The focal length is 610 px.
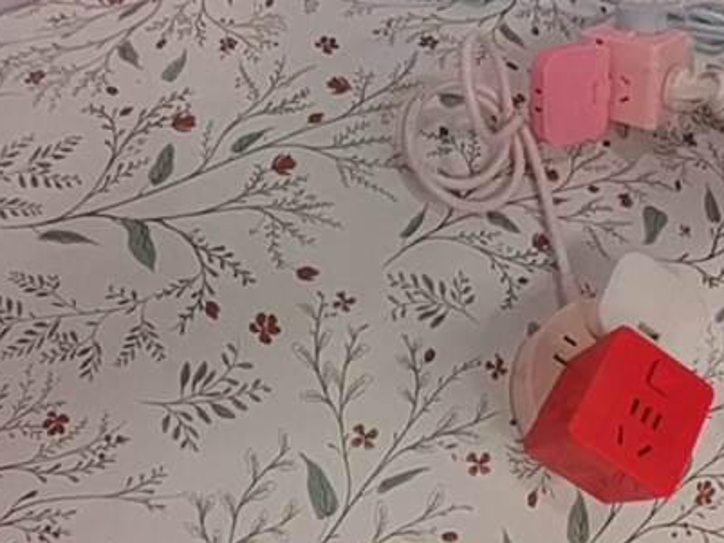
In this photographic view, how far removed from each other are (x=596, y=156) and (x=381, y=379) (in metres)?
0.221

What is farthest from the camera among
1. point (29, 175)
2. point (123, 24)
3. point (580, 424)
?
point (123, 24)

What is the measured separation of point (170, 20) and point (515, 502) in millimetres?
398

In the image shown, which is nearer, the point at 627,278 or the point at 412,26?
the point at 627,278

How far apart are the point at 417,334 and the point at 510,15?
0.918ft

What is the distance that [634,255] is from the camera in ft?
1.055

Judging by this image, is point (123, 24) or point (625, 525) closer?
point (625, 525)

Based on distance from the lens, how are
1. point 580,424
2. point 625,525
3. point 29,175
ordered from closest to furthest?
point 580,424, point 625,525, point 29,175

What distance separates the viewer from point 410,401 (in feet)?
1.056

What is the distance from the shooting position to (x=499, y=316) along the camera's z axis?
34.7cm

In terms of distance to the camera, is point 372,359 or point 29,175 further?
point 29,175

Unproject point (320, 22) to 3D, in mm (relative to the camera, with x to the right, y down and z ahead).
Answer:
(-32, -183, 428)

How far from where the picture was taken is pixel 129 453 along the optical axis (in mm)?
295

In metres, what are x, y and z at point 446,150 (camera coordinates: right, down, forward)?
(0.055, -0.079, 0.391)

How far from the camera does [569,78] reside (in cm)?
34.9

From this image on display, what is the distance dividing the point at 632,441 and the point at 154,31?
404mm

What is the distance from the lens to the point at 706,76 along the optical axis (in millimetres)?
366

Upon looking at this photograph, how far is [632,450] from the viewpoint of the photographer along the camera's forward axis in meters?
0.232

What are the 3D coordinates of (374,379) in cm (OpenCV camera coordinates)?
(0.7, 5.8, 32.5)

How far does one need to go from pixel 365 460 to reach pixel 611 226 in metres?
0.219

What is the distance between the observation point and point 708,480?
0.316m

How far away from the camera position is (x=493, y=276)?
0.356 metres
